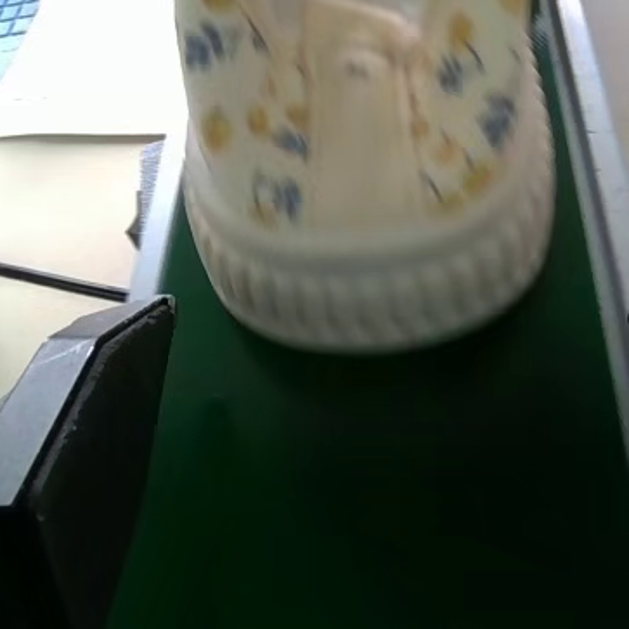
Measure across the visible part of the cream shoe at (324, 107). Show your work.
Real span ≈ 5.7 cm
Endpoints: (189, 115), (539, 95)
Span in the image = √((539 − 189)² + (115 − 95)²) = 351 px
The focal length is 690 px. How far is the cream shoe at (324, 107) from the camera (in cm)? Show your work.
Depth = focal length × real span / span in the image = 690 × 5.7 / 351 = 11.2 cm
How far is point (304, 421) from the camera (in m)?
0.112
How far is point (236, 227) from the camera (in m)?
0.110
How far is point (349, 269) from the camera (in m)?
0.107
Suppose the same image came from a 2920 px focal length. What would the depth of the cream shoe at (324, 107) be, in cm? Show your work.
Depth = focal length × real span / span in the image = 2920 × 5.7 / 351 = 47.4 cm
